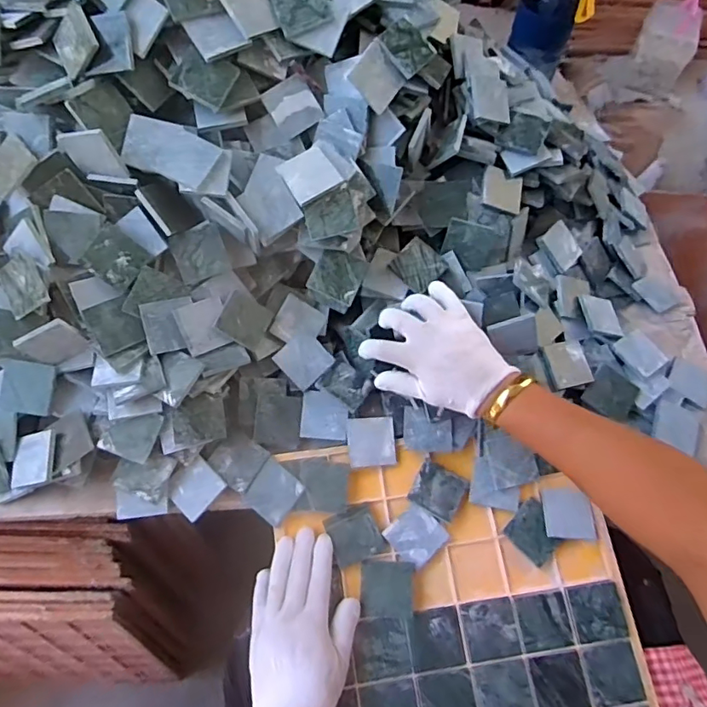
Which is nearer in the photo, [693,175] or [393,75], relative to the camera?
[393,75]

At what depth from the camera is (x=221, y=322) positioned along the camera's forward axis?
0.525 meters

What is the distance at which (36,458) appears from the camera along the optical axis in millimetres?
511

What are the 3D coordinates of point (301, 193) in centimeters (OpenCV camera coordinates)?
(-5.0, -15.3, 49.8)

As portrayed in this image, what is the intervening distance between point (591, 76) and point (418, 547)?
3.131 ft

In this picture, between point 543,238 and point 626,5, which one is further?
point 626,5

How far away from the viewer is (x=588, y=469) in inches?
16.10

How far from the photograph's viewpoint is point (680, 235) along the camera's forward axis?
1.092m

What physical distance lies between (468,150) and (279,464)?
0.393m

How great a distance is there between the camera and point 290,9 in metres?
0.507

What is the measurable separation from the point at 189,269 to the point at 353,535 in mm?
309

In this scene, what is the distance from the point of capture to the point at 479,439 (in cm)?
53.4

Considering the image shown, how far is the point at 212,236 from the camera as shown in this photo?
523 mm

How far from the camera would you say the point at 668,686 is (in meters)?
0.478

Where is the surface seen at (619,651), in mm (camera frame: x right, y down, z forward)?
(246, 275, 480)

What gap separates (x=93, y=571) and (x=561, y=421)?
562mm

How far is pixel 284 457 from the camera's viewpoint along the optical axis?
537 millimetres

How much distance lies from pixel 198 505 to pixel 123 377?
146mm

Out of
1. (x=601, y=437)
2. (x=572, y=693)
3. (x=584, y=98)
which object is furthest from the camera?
(x=584, y=98)

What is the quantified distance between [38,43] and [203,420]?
1.303 feet

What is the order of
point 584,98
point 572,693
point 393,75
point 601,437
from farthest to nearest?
point 584,98 → point 393,75 → point 572,693 → point 601,437

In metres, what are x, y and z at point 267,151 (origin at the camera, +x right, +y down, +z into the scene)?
(-0.088, -0.206, 0.531)

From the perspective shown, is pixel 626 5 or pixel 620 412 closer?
pixel 620 412
